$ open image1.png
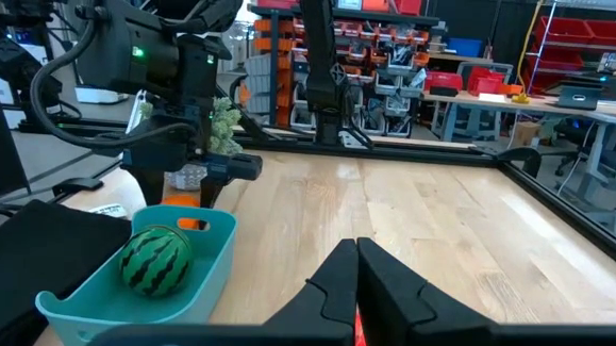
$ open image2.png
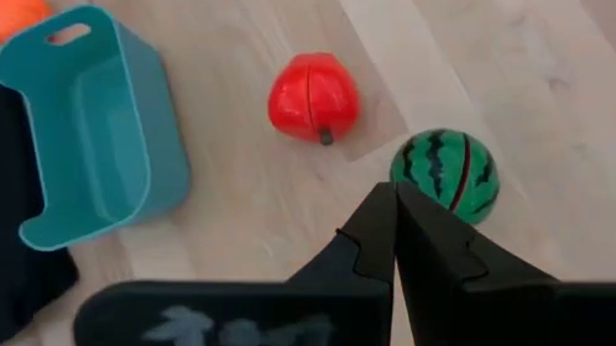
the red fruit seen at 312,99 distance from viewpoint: 237 mm.
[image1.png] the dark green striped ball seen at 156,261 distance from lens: 281 mm.
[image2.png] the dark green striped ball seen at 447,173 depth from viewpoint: 209 mm.
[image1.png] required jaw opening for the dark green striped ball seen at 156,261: 53 mm.
